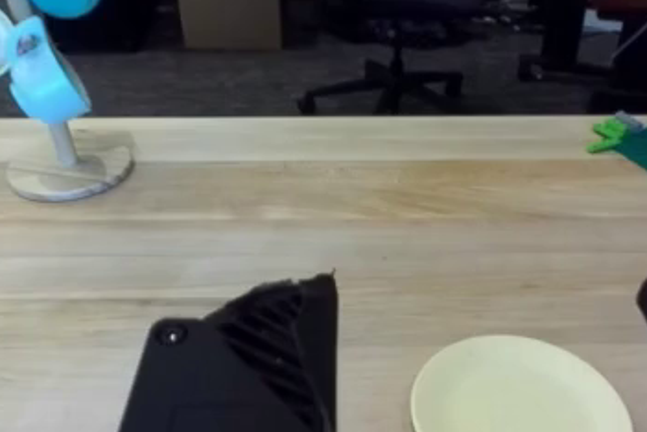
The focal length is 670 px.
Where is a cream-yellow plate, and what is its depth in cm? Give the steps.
Location: (520, 416)
Opposite edges: (411, 405), (625, 408)
Size in the image = √((625 - 411)² + (408 - 405)²) = 214 px
Actual size ≈ 11.4 cm
Depth = focal length · actual size / size in the image = 670 · 11.4 / 214 = 35.7 cm
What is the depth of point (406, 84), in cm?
251.8
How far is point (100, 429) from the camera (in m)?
0.360
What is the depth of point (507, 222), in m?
0.515
